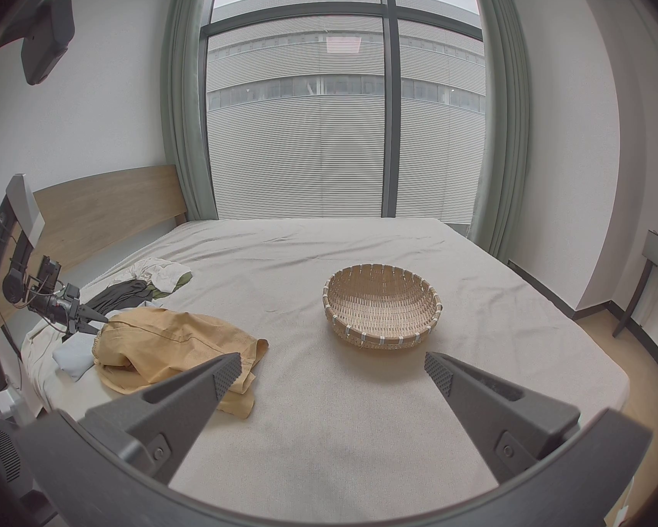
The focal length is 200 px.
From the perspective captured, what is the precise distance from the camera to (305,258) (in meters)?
0.782

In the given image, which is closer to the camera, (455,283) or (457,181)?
(455,283)

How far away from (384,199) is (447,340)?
1205 mm

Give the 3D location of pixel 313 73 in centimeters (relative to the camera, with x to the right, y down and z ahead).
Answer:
(-11.8, -133.4, 105.9)

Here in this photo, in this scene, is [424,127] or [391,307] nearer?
[391,307]

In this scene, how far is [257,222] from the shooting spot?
132.1 centimetres

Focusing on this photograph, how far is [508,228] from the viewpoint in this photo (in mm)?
1194

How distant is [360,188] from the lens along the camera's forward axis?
4.671 ft

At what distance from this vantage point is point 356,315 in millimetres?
488

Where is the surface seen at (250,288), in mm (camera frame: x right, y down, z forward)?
(-246, 79, 605)

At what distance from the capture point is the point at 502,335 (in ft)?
1.225

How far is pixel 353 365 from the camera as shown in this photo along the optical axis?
1.174 ft

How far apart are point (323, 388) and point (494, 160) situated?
1666mm

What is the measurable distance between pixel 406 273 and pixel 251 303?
1.444 feet

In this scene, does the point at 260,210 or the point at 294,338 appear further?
the point at 260,210

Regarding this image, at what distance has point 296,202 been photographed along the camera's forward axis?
1467 mm

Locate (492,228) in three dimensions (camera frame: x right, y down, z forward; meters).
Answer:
(1.248, -0.255, 1.243)

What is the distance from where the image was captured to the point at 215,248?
0.907 meters

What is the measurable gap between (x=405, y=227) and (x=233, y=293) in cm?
99.6

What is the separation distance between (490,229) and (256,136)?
1.904m

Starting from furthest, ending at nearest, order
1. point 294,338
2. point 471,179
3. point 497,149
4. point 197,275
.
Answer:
1. point 471,179
2. point 497,149
3. point 197,275
4. point 294,338

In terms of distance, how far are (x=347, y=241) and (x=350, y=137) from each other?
86.2 cm

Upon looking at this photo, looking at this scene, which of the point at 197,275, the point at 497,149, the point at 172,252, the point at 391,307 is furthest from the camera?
the point at 497,149
